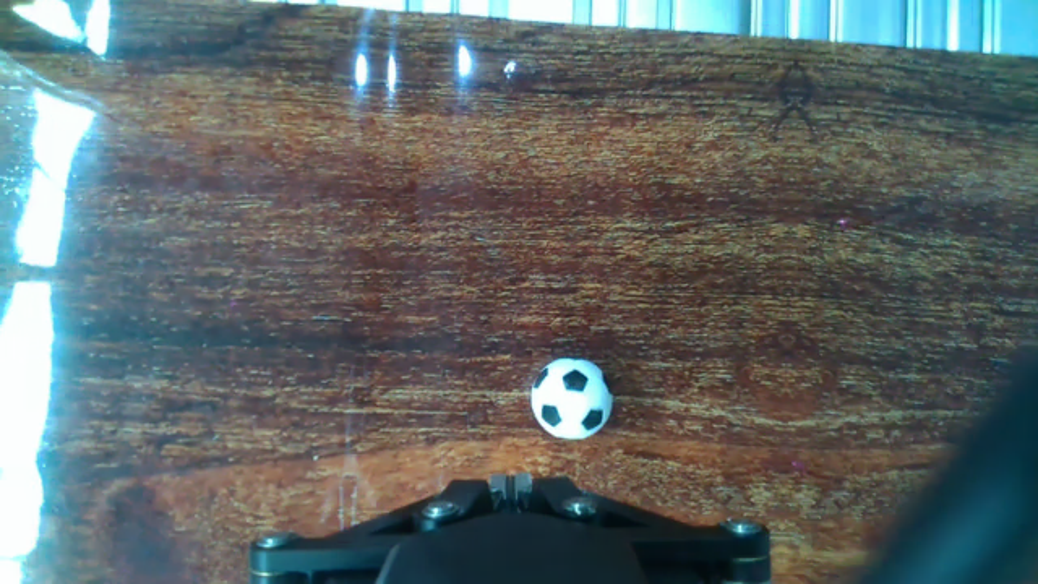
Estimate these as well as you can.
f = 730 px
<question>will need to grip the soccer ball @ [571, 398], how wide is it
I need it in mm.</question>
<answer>I'd estimate 35 millimetres.</answer>
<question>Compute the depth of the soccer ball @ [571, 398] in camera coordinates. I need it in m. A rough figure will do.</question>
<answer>Estimated at 0.31 metres.</answer>
